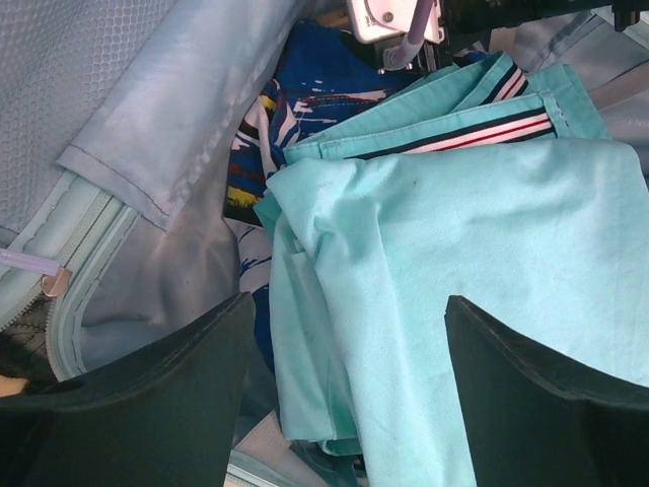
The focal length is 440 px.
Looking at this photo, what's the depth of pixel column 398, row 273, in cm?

22.6

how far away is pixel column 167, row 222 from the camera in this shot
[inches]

10.9

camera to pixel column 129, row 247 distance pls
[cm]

29.2

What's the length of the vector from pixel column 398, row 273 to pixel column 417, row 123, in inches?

4.5

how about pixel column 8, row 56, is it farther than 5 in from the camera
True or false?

true

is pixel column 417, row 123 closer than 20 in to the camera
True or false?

true

